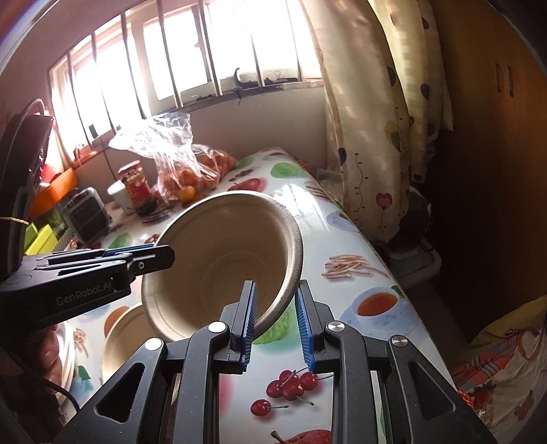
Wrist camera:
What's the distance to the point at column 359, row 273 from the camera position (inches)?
Roughly 9.2 in from the viewpoint.
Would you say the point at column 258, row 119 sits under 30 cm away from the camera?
nope
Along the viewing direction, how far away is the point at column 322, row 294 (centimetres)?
Maybe 22.7 cm.
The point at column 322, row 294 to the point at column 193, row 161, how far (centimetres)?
That's roughly 42.2 cm.
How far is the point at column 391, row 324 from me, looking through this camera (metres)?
The depth is 0.177 m.
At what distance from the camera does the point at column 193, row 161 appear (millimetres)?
About 466 mm.
